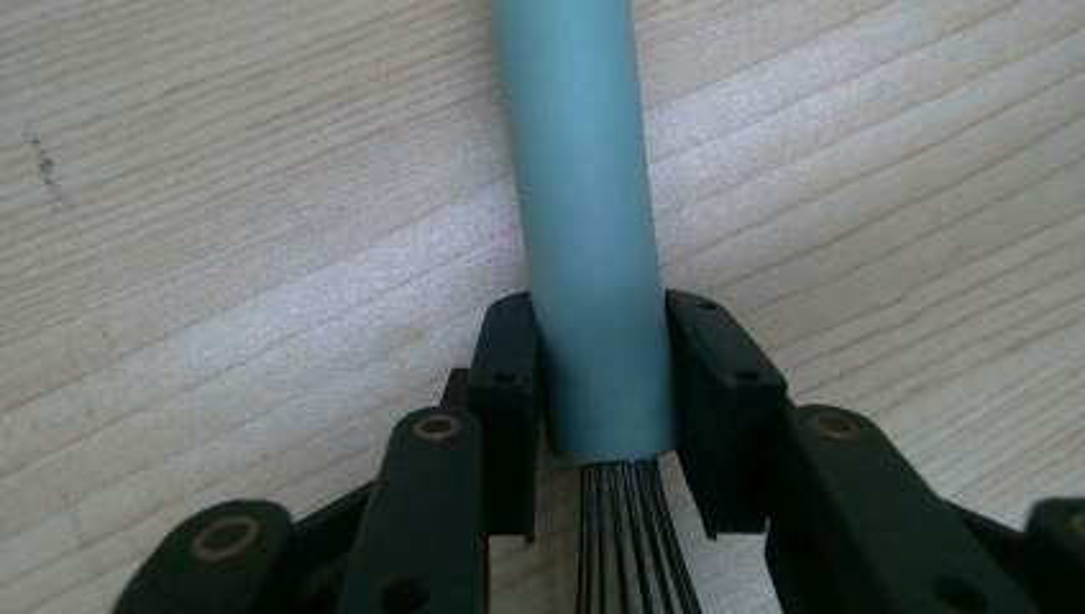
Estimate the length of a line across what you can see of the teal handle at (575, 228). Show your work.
Actual size ≈ 1.8 cm
Opposite edges: (526, 234), (650, 219)
Size in pixels = √((650 − 526)² + (234 − 219)²) = 125 px
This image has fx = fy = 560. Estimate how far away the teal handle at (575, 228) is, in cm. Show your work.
Distance from the camera = focal length × actual size / size in pixels = 560 × 1.8 / 125 = 8.1 cm
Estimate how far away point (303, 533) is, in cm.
6.3
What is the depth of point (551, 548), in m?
0.109
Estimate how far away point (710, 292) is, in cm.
11.1
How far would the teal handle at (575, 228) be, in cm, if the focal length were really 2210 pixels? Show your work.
Distance from the camera = focal length × actual size / size in pixels = 2210 × 1.8 / 125 = 31.8 cm
